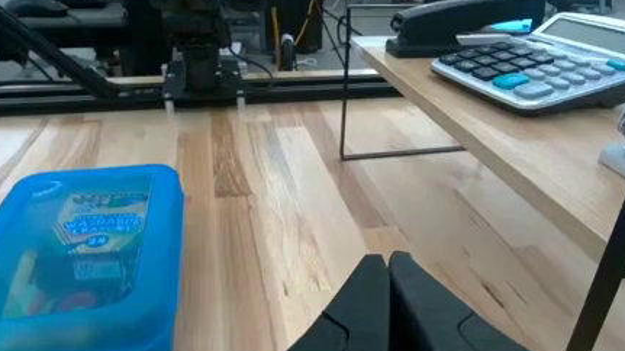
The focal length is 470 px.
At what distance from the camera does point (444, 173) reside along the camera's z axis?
1.833 ft

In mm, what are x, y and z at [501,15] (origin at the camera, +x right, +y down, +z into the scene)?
(180, -152, 440)

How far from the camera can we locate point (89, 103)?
71.4cm

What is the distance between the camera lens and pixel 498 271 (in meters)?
0.391

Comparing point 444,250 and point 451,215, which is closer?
point 444,250

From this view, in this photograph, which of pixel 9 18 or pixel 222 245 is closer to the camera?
pixel 222 245

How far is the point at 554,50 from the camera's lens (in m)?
0.360

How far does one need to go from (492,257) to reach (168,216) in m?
0.279

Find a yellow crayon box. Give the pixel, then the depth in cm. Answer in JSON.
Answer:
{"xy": [94, 222], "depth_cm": 35.9}

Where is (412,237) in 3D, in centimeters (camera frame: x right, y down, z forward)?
(9.6, 5.9, 43.7)

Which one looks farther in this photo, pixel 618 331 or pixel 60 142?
pixel 60 142

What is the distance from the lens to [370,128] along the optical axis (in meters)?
0.681

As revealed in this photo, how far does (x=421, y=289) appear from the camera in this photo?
0.268 ft

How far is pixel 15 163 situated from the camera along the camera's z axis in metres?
0.564

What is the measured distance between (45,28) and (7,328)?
3.025ft

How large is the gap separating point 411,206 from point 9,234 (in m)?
0.355

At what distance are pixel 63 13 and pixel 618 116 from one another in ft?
3.509

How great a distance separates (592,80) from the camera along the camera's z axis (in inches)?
12.27
